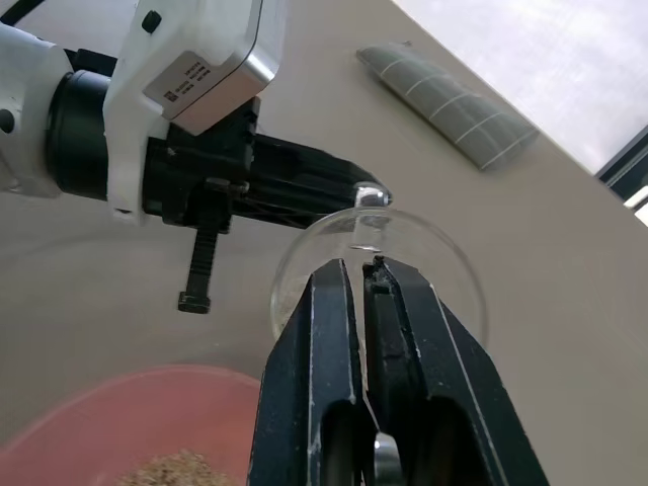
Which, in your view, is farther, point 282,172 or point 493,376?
point 282,172

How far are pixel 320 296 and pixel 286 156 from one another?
11.2 cm

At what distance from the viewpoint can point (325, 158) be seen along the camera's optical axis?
181 mm

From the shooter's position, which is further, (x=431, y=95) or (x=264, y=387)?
(x=431, y=95)

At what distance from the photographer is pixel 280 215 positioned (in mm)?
187

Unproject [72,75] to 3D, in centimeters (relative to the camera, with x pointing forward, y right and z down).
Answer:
(15.9, -9.9, -6.7)

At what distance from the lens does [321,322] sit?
0.225 feet

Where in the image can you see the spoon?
(383, 454)

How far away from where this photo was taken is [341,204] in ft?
0.59

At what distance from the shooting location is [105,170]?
15.9 cm

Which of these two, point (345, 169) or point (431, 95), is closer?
point (345, 169)

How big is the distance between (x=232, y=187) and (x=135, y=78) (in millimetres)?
54

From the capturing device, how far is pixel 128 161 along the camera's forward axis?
14.8 centimetres

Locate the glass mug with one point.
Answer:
(429, 249)

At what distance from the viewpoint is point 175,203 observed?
0.16 m

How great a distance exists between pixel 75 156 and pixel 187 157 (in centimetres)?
4.7

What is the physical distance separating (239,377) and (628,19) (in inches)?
29.40

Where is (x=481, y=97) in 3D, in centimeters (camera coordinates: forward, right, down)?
(46.3, 18.7, -16.9)

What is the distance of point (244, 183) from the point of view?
0.17 meters
